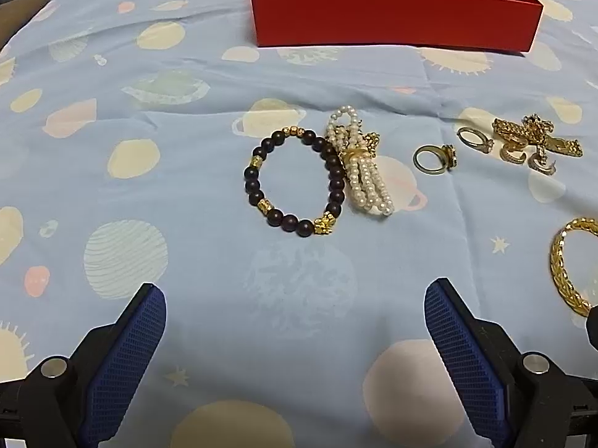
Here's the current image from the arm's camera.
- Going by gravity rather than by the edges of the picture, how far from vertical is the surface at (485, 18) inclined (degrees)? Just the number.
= 1
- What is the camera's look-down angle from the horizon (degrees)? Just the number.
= 59
